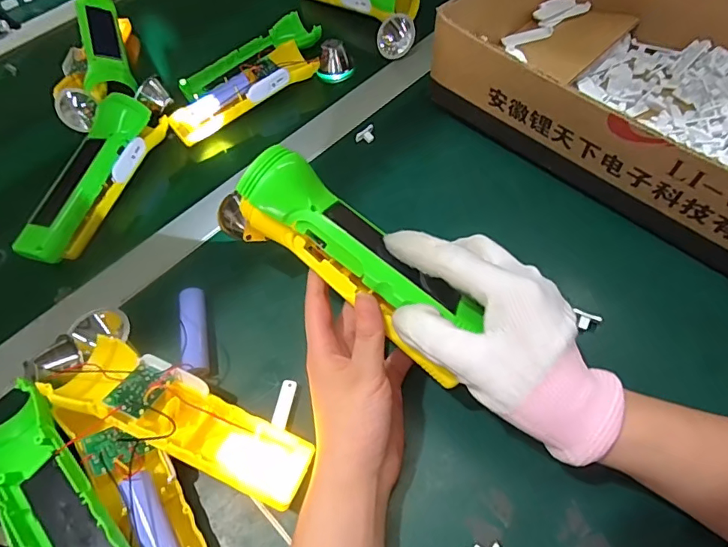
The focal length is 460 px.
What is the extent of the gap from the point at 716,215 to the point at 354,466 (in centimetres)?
28.7

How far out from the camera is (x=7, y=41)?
0.61m

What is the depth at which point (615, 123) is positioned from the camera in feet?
1.05

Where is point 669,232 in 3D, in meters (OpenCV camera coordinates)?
(0.229, -0.031, 0.349)

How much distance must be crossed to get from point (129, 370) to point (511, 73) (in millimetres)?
348

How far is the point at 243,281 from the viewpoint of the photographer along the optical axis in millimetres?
371

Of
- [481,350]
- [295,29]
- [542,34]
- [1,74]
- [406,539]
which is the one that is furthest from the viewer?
[1,74]

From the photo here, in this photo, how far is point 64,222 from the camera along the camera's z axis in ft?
1.27

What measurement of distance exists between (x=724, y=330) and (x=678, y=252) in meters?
0.06

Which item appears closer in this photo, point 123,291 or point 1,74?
point 123,291

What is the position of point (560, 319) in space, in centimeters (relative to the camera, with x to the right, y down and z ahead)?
(9.9, 2.3, 23.4)

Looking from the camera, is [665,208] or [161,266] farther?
[161,266]

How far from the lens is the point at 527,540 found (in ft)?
0.87

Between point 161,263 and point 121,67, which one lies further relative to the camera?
point 121,67

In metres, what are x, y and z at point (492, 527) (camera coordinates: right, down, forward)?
(0.074, 0.146, 0.268)

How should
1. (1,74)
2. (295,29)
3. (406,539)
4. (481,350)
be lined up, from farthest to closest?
(1,74) > (295,29) > (406,539) > (481,350)

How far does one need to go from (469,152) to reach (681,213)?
0.560ft

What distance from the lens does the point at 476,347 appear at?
0.23 meters

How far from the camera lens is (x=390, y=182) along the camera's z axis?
413mm

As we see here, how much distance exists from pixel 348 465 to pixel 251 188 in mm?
158

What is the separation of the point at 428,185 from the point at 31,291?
0.41m

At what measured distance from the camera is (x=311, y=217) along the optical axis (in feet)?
0.84

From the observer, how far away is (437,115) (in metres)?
0.44
